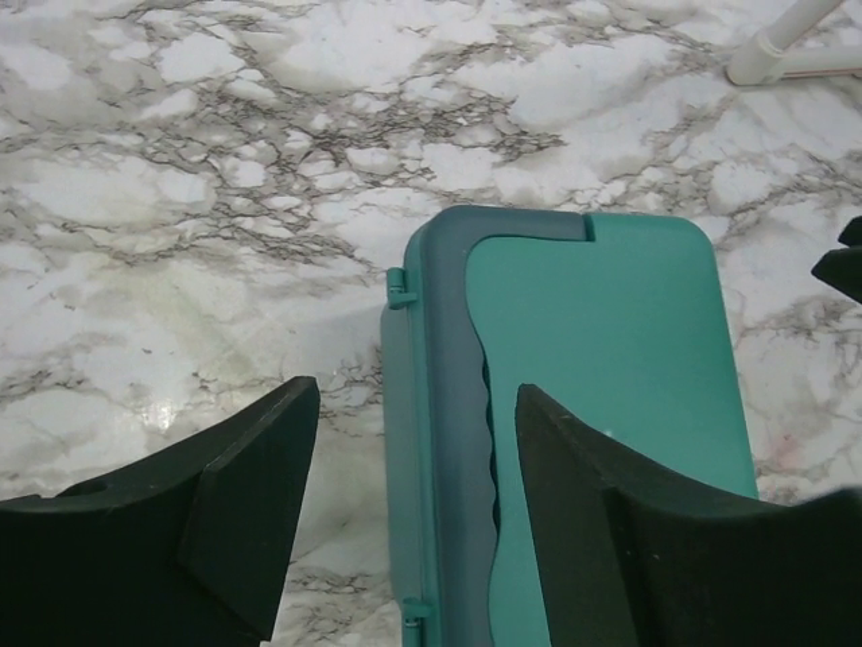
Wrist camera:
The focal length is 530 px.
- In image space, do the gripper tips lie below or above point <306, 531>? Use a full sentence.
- The gripper tips appear above point <306, 531> in the picture.
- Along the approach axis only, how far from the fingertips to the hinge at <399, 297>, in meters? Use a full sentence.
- The approach-axis offset between the TCP and the hinge at <399, 297> is 0.083 m.
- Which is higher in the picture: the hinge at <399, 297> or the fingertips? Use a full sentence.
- In the picture, the hinge at <399, 297> appears higher than the fingertips.
